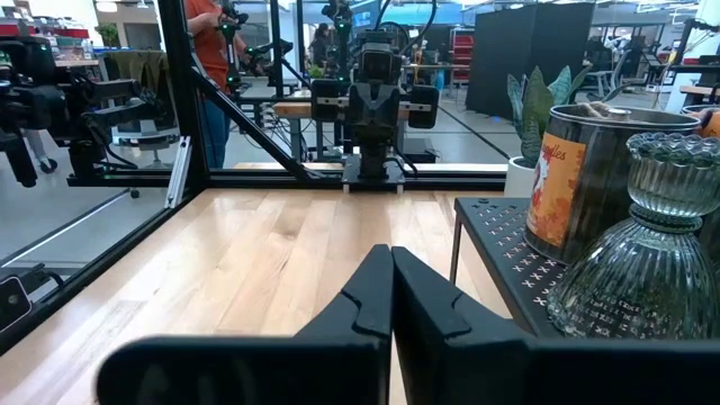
Query: Is the surface at [392, 74] nearer the camera than the surface at [585, 152], or is it the reverse?
Result: surface at [585, 152]
Query: Which one's nearer, the surface at [668, 208] or the surface at [108, 186]?
Result: surface at [668, 208]
Query: Estimate how far from the lens the surface at [527, 201] is. Give it in inches. Leave out the unit.
Result: 12.9
Query: So how far away from us is the surface at [556, 108] in this picture? Give it in inches. Leave out the unit.
Result: 9.6
Query: Please tell me the depth of the surface at [101, 294] as seen from the camera. Give it in inches. Leave out the unit.
Result: 16.7
Query: Distance of the surface at [392, 74] relative to the surface at [668, 208]? Give it in inches. Leave out the unit.
Result: 17.9
Query: what's the real distance the surface at [527, 201] to the surface at [108, 186]
Give it in inches. Leave out the unit.
Result: 32.1
